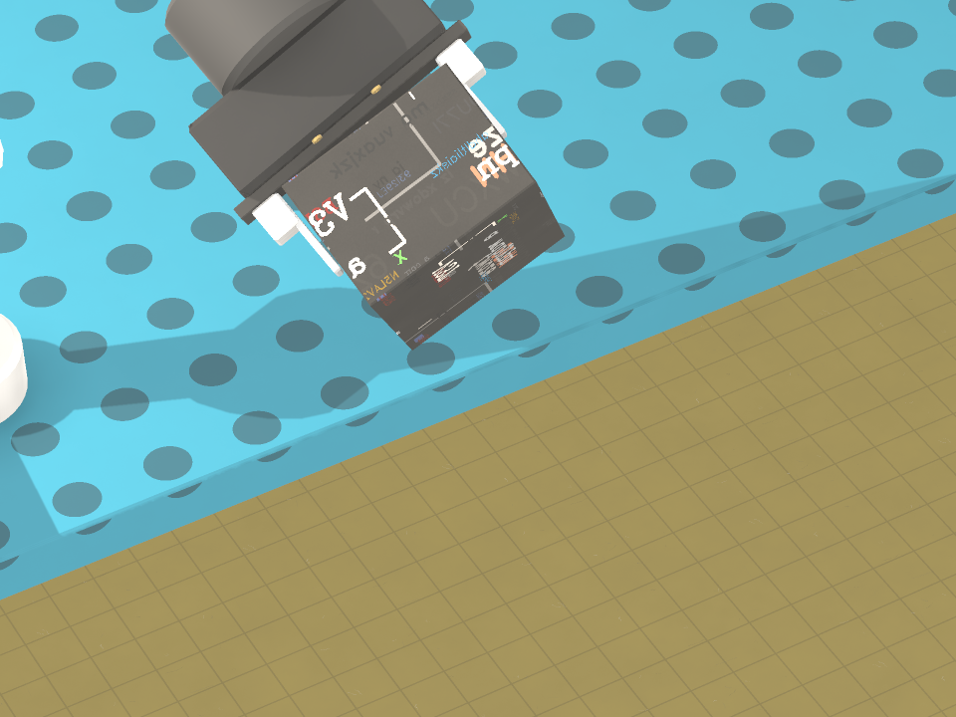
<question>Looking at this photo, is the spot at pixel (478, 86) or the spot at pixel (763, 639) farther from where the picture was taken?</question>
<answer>In terms of distance to the camera, between the spot at pixel (478, 86) and the spot at pixel (763, 639) the larger belongs to the spot at pixel (763, 639).</answer>
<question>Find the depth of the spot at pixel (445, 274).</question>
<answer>In this image, the depth of the spot at pixel (445, 274) is roughly 1.75 meters.</answer>
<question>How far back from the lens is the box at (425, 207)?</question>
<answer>The depth of the box at (425, 207) is 1.71 meters.</answer>
